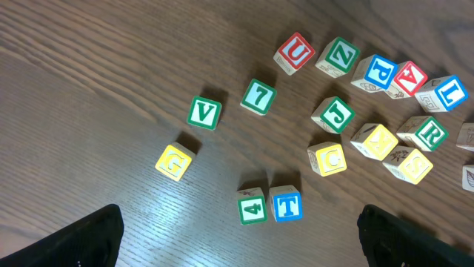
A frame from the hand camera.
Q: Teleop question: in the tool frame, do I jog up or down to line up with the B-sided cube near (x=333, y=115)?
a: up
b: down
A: b
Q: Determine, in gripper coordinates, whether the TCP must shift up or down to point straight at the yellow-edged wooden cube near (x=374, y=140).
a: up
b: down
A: b
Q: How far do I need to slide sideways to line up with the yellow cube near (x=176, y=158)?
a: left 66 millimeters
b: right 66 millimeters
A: a
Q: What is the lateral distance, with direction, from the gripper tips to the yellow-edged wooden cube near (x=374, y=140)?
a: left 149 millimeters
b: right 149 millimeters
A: b
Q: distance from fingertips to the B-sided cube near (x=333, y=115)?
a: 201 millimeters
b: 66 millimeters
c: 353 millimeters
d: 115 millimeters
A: a
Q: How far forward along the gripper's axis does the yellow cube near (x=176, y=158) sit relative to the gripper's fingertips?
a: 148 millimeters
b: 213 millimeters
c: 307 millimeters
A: a
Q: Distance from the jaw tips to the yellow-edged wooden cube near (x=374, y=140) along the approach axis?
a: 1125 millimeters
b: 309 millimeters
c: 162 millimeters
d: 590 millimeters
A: c
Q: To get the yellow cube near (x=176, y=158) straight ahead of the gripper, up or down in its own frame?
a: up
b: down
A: b
